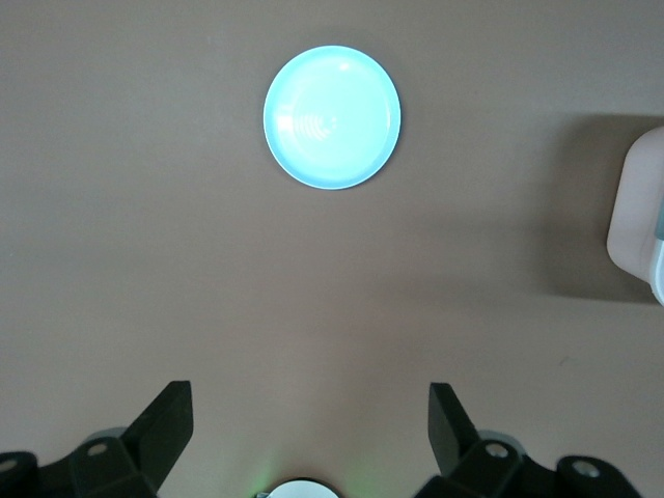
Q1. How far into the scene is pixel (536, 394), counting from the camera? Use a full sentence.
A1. Seen from the camera, pixel (536, 394) lies at a depth of 63.2cm.

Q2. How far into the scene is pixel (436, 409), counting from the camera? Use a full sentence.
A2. Seen from the camera, pixel (436, 409) lies at a depth of 14.0cm.

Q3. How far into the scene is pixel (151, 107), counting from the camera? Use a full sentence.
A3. Seen from the camera, pixel (151, 107) lies at a depth of 57.2cm.

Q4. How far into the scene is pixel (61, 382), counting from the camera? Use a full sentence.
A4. Seen from the camera, pixel (61, 382) lies at a depth of 68.5cm.

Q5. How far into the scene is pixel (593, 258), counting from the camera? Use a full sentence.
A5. Seen from the camera, pixel (593, 258) lies at a depth of 57.8cm.

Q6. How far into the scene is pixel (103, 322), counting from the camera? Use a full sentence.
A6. Seen from the camera, pixel (103, 322) lies at a depth of 65.4cm.

